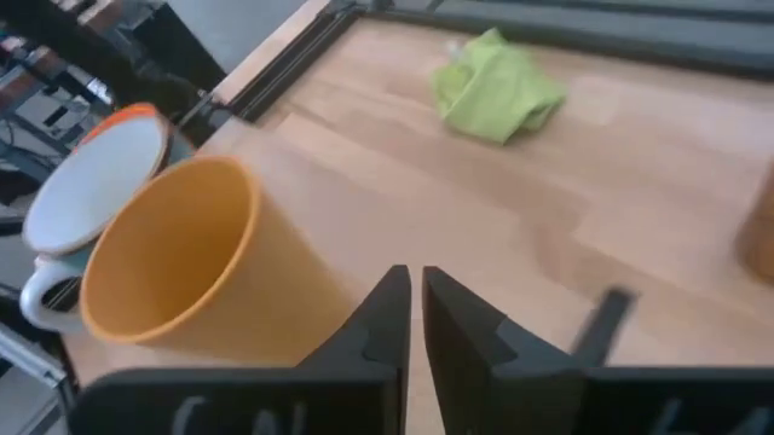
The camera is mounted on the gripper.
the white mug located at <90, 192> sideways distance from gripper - left: 173 mm
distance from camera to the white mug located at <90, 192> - 214 mm
